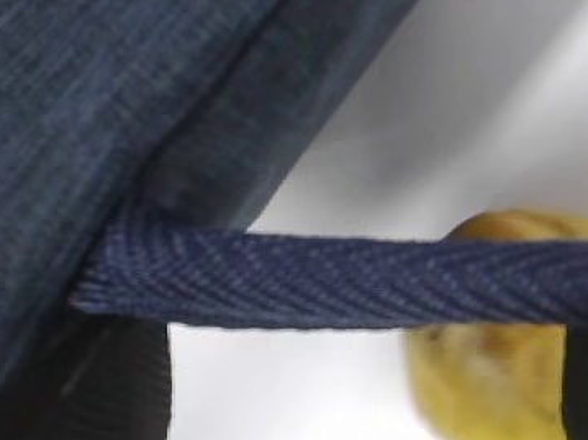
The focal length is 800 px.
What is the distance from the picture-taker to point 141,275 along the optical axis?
0.362 feet

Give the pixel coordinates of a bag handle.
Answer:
(503, 287)

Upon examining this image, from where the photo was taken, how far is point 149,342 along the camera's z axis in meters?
0.11

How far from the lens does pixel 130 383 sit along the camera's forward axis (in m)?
0.10

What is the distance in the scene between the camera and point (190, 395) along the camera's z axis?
25.0 cm

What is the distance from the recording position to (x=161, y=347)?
4.49 inches

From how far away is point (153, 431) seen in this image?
0.368 feet
